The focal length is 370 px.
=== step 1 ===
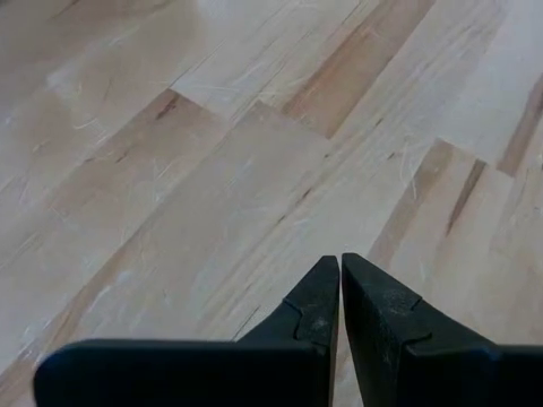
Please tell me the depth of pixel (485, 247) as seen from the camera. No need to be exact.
0.16m
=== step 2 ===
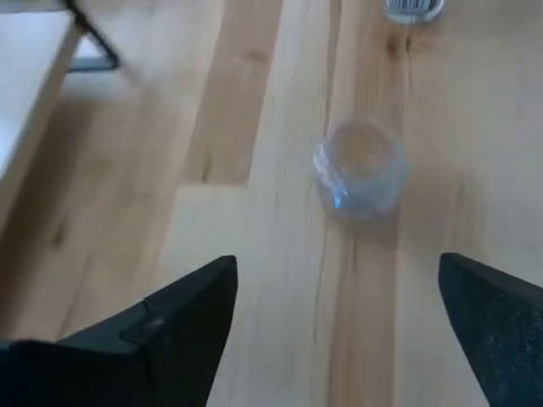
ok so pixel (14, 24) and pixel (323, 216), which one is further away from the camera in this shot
Pixel (14, 24)
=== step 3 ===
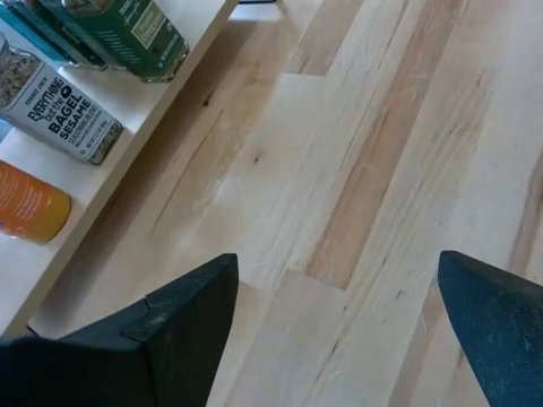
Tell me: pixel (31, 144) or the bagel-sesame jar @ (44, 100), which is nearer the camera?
The bagel-sesame jar @ (44, 100)
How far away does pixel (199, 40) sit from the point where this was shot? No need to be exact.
0.34m
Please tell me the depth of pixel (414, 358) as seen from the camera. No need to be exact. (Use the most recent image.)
0.19m
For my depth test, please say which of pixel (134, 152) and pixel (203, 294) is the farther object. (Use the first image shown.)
Pixel (134, 152)
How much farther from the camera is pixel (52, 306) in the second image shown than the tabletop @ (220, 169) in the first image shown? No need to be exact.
0.04m
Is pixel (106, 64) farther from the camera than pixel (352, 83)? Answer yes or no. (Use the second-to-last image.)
Yes
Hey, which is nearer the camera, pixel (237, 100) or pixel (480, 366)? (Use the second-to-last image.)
Pixel (480, 366)
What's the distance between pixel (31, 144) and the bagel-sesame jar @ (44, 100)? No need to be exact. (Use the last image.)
0.13m
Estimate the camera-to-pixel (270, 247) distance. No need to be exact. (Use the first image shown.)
0.16m
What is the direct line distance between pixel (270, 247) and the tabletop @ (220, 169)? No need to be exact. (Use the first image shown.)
0.04m
